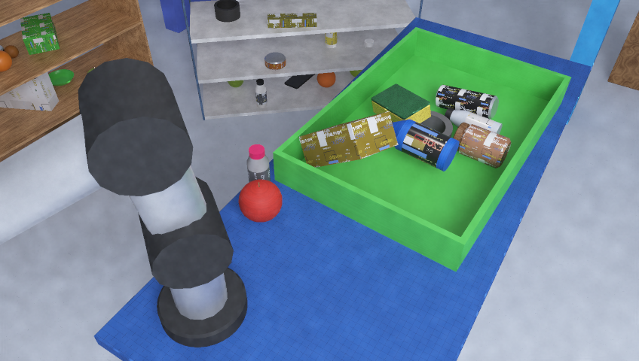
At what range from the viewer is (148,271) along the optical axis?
5.554ft

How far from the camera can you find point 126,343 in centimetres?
84.3

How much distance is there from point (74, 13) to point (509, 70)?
1.61 meters

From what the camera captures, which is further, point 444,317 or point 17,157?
point 444,317

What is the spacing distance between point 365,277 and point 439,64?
71.1 centimetres

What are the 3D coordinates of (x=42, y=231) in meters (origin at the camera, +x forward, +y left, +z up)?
(1.805, 0.923, -0.170)

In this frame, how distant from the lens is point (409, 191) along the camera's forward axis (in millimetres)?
1079

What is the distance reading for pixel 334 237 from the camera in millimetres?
998

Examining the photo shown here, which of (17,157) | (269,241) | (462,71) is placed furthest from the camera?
(462,71)

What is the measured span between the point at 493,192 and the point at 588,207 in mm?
1119

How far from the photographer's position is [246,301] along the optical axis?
876 mm

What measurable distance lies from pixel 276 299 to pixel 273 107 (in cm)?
147.3

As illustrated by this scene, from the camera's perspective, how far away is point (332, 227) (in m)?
1.01

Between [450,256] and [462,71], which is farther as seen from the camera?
[462,71]

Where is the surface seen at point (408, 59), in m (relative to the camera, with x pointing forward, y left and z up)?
(1.421, -0.232, 0.317)

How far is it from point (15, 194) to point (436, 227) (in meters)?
0.63

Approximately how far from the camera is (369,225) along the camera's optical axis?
1.01 metres

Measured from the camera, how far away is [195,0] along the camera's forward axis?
108.20 inches

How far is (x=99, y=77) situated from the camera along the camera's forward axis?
59.2 centimetres

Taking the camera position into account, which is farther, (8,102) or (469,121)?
(8,102)

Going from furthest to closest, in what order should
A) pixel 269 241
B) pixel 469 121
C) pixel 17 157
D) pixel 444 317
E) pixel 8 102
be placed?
pixel 8 102, pixel 469 121, pixel 269 241, pixel 444 317, pixel 17 157

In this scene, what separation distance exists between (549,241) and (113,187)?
1.57 meters

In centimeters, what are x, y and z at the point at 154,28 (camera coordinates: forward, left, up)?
(276.9, 84.6, 77.6)
